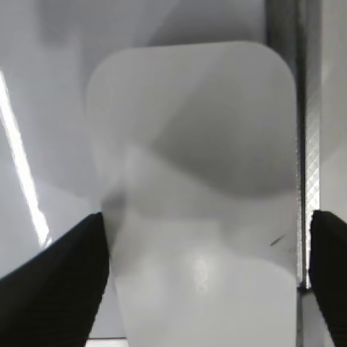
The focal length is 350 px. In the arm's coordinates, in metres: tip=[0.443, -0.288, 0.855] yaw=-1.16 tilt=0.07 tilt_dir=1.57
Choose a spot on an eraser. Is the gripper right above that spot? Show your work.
Eraser: pixel (196, 181)
Where the gripper would land: (207, 234)
Offset right in the picture ≈ -0.003 m
Offset up in the picture ≈ 0.023 m
Picture right, in the arm's axes = (cos(yaw), sin(yaw)) = (cos(-1.16), sin(-1.16)) = (0.399, -0.917)
Picture up, in the arm's axes = (-sin(yaw), cos(yaw)) = (0.917, 0.399)
Move = offset right * picture right + offset up * picture up = -0.003 * (0.399, -0.917) + 0.023 * (0.917, 0.399) = (0.020, 0.012) m
New position = tip + move = (0.443, -0.288) + (0.020, 0.012) = (0.463, -0.276) m
Length of the move = sqrt(0.020^2 + 0.012^2) = 0.023 m
Lined up (within 0.02 m)? 0.023 >= 0.02, so no
